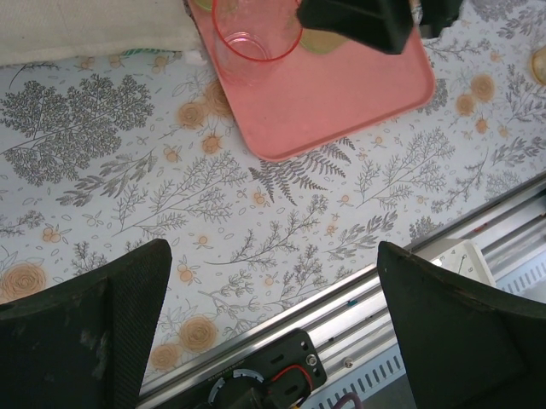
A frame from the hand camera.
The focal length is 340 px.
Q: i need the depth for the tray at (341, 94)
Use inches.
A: 16 inches
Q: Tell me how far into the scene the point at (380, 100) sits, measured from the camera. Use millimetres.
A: 425 millimetres
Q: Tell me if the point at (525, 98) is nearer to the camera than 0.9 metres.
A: yep
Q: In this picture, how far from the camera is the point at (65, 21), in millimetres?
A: 259 millimetres
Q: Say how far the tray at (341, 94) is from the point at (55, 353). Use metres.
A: 0.40 metres
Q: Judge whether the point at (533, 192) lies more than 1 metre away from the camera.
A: nope
